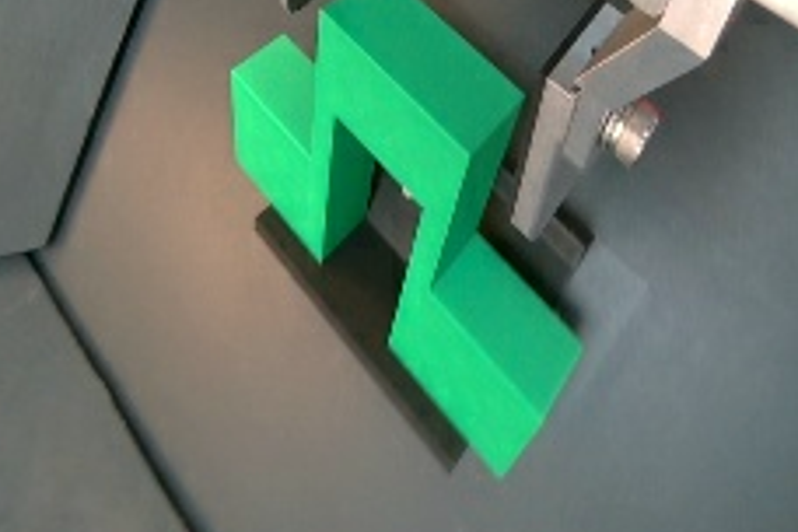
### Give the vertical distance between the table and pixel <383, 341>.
Approximately 31 mm

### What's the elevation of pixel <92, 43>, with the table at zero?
Approximately 18 mm

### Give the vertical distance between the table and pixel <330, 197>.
Approximately 51 mm

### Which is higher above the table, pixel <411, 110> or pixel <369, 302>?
Pixel <411, 110>

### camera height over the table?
Approximately 243 mm

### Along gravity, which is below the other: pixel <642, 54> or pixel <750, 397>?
Pixel <750, 397>

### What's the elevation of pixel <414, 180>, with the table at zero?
Approximately 80 mm

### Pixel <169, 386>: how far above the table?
Approximately 0 mm

